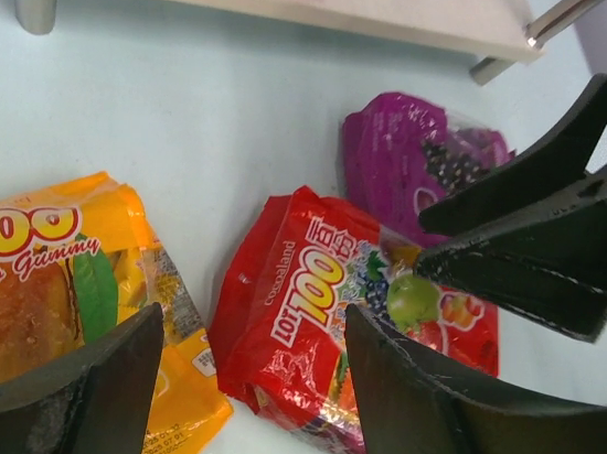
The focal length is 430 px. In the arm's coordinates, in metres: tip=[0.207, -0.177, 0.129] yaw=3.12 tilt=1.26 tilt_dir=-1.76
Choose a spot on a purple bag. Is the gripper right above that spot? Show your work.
Purple bag: pixel (412, 153)
Spot straight below the gripper: (186, 345)
Error right in the picture ≈ 0.170 m
Error up in the picture ≈ 0.157 m
Picture right, in the arm's axes = (cos(yaw), sin(yaw)) = (cos(3.12), sin(3.12)) = (-1.000, 0.022)
Picture up, in the arm's axes = (-sin(yaw), cos(yaw)) = (-0.022, -1.000)
Move = error right · picture right + error up · picture up = 0.170 · (-1.000, 0.022) + 0.157 · (-0.022, -1.000) = (-0.173, -0.153) m
Goal = tip + move = (0.207, -0.177) + (-0.173, -0.153) = (0.034, -0.330) m
Length of the move = √((-0.173)² + (-0.153)²) = 0.231 m
Lined up (within 0.02 m)? 0.231 ≥ 0.02, so no
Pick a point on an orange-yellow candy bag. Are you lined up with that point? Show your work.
Orange-yellow candy bag: pixel (17, 280)
Spot straight below the gripper: (186, 345)
Error right in the picture ≈ -0.076 m
Error up in the picture ≈ 0.016 m
Picture right, in the arm's axes = (cos(yaw), sin(yaw)) = (cos(3.12), sin(3.12)) = (-1.000, 0.022)
Picture up, in the arm's axes = (-sin(yaw), cos(yaw)) = (-0.022, -1.000)
Move = error right · picture right + error up · picture up = -0.076 · (-1.000, 0.022) + 0.016 · (-0.022, -1.000) = (0.076, -0.018) m
Goal = tip + move = (0.207, -0.177) + (0.076, -0.018) = (0.283, -0.195) m
Length of the move = √(0.076² + (-0.018)²) = 0.078 m
Lined up (within 0.02 m)? 0.078 ≥ 0.02, so no
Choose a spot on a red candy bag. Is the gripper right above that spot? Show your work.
Red candy bag: pixel (313, 256)
Spot straight below the gripper: (186, 345)
Error right in the picture ≈ 0.070 m
Error up in the picture ≈ 0.055 m
Picture right, in the arm's axes = (cos(yaw), sin(yaw)) = (cos(3.12), sin(3.12)) = (-1.000, 0.022)
Picture up, in the arm's axes = (-sin(yaw), cos(yaw)) = (-0.022, -1.000)
Move = error right · picture right + error up · picture up = 0.070 · (-1.000, 0.022) + 0.055 · (-0.022, -1.000) = (-0.071, -0.053) m
Goal = tip + move = (0.207, -0.177) + (-0.071, -0.053) = (0.136, -0.230) m
Length of the move = √((-0.071)² + (-0.053)²) = 0.089 m
Lined up (within 0.02 m)? 0.089 ≥ 0.02, so no
